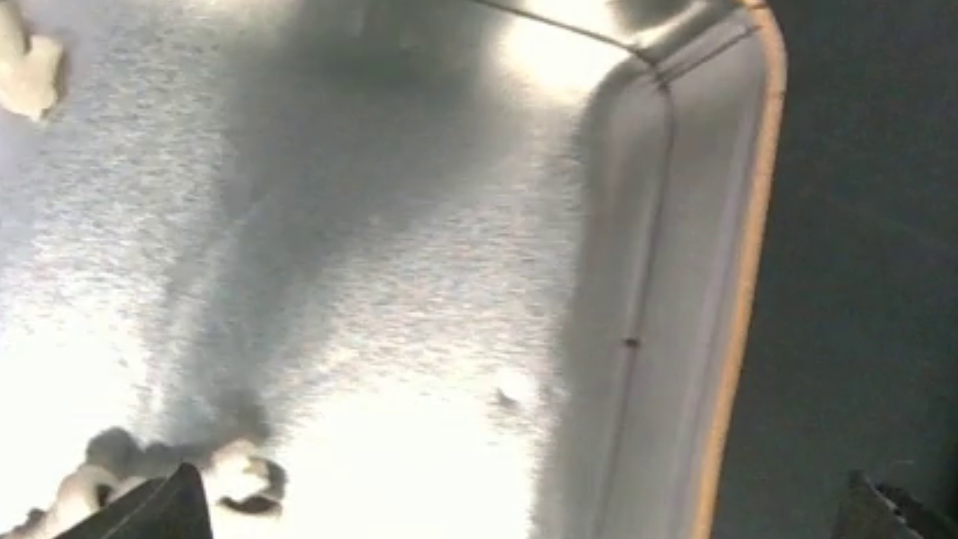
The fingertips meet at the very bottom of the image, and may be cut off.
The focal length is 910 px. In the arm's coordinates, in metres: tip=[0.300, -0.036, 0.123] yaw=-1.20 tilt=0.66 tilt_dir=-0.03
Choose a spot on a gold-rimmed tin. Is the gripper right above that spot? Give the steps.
Gold-rimmed tin: pixel (725, 350)
Where the gripper would land: (381, 439)
Gap right in the image: about 0.056 m
Gap up in the image: about 0.020 m
Image right, in the arm's axes = (cos(yaw), sin(yaw)) = (cos(-1.20), sin(-1.20)) = (0.362, -0.932)
Image up, in the arm's axes = (-sin(yaw), cos(yaw)) = (0.932, 0.362)
Move = gap right * image right + gap up * image up = 0.056 * (0.362, -0.932) + 0.020 * (0.932, 0.362) = (0.039, -0.045) m
Target = tip + move = (0.300, -0.036) + (0.039, -0.045) = (0.339, -0.081) m
Length of the move = sqrt(0.039^2 + (-0.045)^2) = 0.060 m
Lined up (within 0.02 m)? 0.060 >= 0.02, so no
